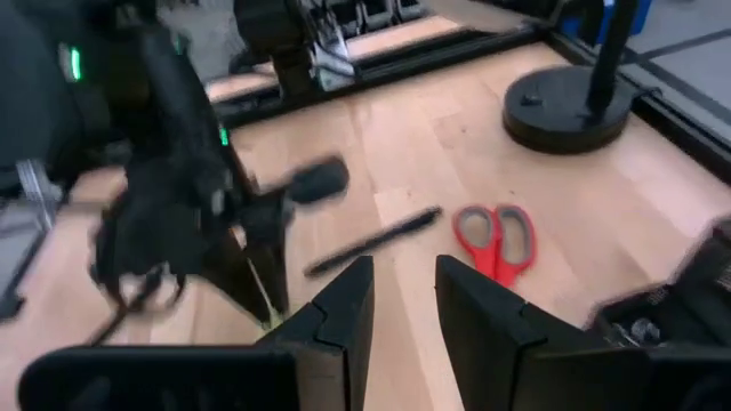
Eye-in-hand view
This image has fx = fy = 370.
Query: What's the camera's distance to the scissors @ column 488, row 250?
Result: Around 12.2 inches.
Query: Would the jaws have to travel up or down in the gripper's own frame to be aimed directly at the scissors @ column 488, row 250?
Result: Down.
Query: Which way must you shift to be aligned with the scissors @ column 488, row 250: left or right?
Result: Right.
